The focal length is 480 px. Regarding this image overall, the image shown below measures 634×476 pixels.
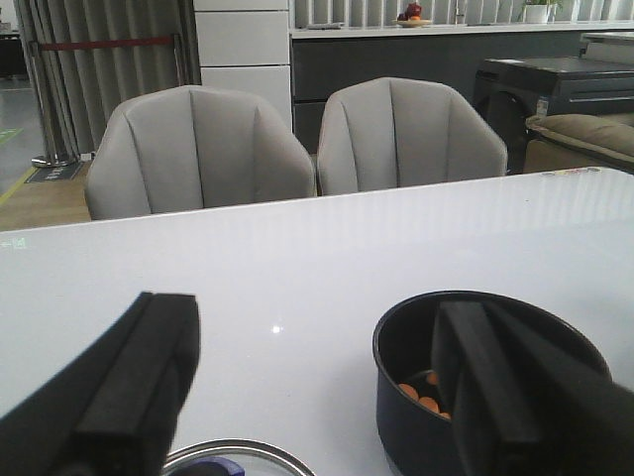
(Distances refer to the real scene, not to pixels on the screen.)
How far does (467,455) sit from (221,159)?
1110mm

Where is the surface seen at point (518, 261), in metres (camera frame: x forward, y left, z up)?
(0.692, -0.284, -0.064)

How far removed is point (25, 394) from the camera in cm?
46.3

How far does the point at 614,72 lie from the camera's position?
6.391 feet

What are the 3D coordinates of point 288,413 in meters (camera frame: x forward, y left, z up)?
(0.432, 0.026, -0.174)

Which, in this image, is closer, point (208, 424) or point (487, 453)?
point (487, 453)

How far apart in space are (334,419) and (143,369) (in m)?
0.375

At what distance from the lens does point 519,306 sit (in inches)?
16.91

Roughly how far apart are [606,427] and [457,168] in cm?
123.0

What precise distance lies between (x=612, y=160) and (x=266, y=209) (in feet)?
4.088

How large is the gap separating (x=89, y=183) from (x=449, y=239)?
705 mm

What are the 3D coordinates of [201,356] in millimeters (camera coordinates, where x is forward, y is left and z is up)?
(508, 121, -146)

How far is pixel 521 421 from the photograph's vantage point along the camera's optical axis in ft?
0.254

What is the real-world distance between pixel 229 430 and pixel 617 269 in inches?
21.87

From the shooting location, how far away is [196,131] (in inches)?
45.34

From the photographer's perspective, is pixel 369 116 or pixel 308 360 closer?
pixel 308 360

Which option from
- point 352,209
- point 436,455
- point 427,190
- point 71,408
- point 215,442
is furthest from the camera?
point 427,190

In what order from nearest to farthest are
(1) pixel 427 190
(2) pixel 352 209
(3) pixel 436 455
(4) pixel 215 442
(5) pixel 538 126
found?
(3) pixel 436 455 → (4) pixel 215 442 → (2) pixel 352 209 → (1) pixel 427 190 → (5) pixel 538 126

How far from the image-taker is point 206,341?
0.530 meters

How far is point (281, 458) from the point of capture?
383 mm

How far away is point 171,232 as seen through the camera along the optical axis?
0.795 m

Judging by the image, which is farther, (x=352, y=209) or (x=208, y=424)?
(x=352, y=209)

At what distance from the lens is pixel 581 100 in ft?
6.434
